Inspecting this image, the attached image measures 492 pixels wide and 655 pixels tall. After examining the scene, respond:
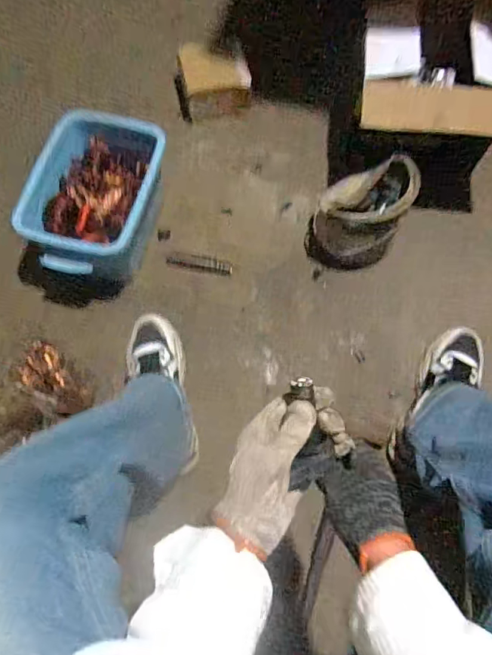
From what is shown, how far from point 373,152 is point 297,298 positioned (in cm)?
29.5

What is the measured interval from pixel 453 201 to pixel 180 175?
1.789 feet

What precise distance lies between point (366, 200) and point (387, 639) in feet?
2.26

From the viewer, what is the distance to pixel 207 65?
0.98m

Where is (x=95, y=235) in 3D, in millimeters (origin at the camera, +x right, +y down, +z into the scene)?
(-261, -160, 825)

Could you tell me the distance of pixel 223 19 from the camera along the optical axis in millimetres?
952

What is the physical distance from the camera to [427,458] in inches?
25.83

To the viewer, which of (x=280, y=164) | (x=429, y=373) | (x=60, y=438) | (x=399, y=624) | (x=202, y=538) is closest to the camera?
(x=399, y=624)

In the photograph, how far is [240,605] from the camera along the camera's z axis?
0.36 metres

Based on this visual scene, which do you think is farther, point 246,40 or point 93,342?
point 246,40

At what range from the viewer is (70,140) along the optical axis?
0.83 metres

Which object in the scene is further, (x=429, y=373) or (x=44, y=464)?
(x=429, y=373)

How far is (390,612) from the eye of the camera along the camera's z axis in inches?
13.83

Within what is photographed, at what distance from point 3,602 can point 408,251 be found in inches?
32.51

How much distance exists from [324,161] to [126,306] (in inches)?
19.48

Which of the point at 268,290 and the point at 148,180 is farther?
the point at 268,290

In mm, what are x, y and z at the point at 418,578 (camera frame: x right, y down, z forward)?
(133, 193, 365)

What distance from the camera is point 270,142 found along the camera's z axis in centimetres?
100.8

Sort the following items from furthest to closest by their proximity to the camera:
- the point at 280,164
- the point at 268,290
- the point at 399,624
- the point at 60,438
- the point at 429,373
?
the point at 280,164 > the point at 268,290 > the point at 429,373 > the point at 60,438 > the point at 399,624

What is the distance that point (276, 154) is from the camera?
3.281ft

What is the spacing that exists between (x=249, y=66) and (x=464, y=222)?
53.8 cm

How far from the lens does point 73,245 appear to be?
0.78 metres

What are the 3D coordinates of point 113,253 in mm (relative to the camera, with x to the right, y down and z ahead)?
(-220, -123, 790)
